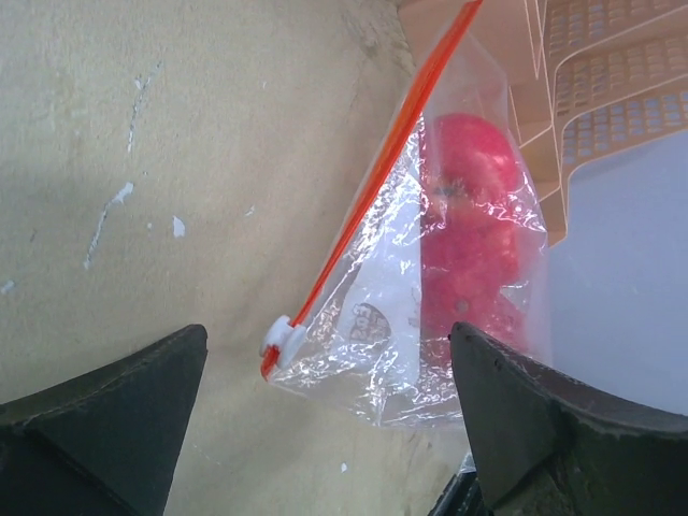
[request] How far away from the viewer does the orange zip strip @ [399, 137] sit?
[A] 38.5 cm [B] 19.6 cm [C] 10.0 cm
[reply] B
[request] How far apart, point to point, are the small white slider @ [281, 339] and the orange zip strip @ [399, 137]?
[A] 11.3 cm [B] 90.9 cm [C] 22.6 cm [D] 45.3 cm
[reply] A
[request] The point at [531, 123] is how far from the point at [596, 194]?
[A] 62.1 cm [B] 31.8 cm
[reply] B
